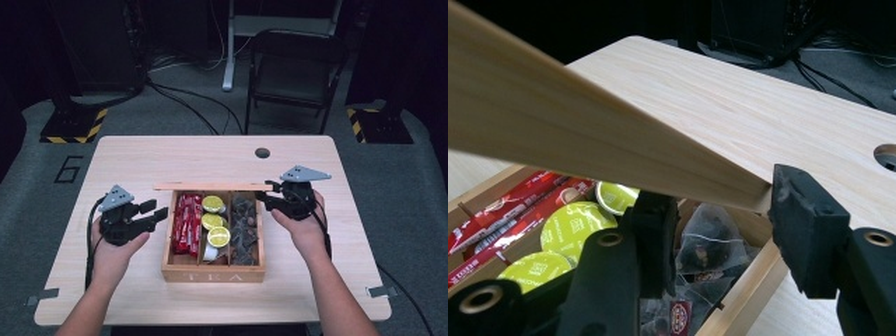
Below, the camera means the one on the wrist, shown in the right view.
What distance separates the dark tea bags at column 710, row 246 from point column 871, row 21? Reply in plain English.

The estimated distance from point column 871, row 21 to the dark tea bags at column 710, row 246 is 1.813 m.

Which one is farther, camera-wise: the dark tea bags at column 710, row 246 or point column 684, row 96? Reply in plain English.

Given the dark tea bags at column 710, row 246 and point column 684, row 96, the farther one from the lens is point column 684, row 96.

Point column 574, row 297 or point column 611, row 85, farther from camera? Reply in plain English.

From the camera's viewpoint, the farther of point column 574, row 297 and point column 611, row 85 is point column 611, row 85.

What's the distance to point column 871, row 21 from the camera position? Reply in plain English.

The camera is separated from point column 871, row 21 by 1.479 m.

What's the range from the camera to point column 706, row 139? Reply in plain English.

Along the camera's viewing axis, point column 706, row 139 is 0.390 m out.

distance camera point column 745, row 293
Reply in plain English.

Point column 745, row 293 is at a depth of 0.175 m.

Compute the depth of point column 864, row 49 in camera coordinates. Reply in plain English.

Point column 864, row 49 appears at a camera distance of 1.765 m.

